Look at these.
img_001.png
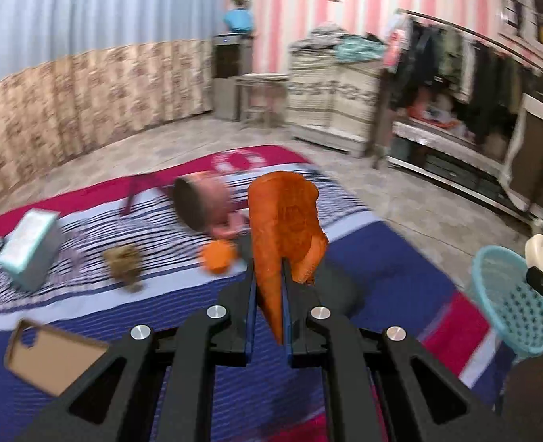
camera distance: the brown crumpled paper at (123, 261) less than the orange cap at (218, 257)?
Yep.
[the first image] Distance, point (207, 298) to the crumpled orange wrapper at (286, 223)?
17.4 cm.
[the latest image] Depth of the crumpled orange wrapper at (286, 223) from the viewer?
10.6 cm.
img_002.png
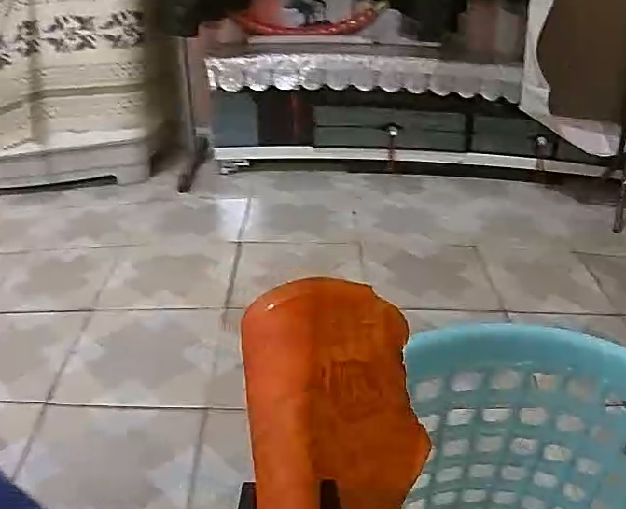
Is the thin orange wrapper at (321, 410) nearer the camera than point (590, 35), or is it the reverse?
The thin orange wrapper at (321, 410).
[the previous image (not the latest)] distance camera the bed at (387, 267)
28.8 cm.
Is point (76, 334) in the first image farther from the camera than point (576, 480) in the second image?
Nope.
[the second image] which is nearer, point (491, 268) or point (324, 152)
Point (491, 268).
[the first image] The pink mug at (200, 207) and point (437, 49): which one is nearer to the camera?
The pink mug at (200, 207).
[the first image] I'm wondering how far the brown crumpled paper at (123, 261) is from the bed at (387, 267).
31.4 cm.
